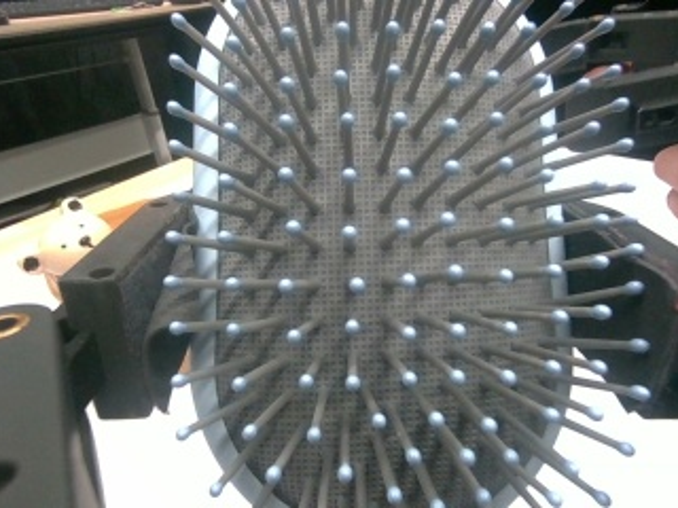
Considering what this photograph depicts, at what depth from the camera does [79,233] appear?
0.615ft

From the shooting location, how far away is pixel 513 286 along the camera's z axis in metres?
0.09

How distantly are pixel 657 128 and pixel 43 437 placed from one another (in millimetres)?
178

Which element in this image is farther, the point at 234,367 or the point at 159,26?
the point at 159,26

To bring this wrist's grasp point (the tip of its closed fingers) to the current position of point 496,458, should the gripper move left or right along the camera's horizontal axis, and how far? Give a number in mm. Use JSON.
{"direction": "right", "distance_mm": 20}

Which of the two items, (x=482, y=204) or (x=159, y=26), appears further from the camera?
(x=159, y=26)

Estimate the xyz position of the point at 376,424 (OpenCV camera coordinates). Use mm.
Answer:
(7, 30, 81)

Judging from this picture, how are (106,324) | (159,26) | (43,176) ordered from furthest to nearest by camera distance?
(43,176), (159,26), (106,324)

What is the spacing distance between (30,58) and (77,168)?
0.36 meters

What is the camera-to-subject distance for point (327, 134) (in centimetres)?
9.0

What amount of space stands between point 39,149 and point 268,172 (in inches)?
69.75

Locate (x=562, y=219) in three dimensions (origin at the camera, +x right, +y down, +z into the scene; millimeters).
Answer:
(45, -7, 91)

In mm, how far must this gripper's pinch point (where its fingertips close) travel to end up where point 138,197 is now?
424

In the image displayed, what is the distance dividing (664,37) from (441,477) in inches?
8.47

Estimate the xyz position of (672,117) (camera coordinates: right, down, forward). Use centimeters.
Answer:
(10.8, -4.4, 14.4)

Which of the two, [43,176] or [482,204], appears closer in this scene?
[482,204]

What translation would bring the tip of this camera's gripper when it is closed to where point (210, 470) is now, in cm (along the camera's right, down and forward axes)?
(-6.6, 10.1, 9.8)

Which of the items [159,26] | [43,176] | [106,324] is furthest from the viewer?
[43,176]

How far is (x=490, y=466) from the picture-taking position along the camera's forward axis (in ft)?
0.28

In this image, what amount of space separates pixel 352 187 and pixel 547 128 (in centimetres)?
3.8

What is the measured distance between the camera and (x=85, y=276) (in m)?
0.07

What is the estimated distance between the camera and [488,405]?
0.09 meters

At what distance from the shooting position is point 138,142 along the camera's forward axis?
69.76 inches

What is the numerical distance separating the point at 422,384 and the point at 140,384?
5.0 centimetres

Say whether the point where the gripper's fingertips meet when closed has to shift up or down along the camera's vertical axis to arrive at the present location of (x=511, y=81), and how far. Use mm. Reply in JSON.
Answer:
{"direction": "up", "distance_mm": 32}

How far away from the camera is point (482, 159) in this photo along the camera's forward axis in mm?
90

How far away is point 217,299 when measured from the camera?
0.09m
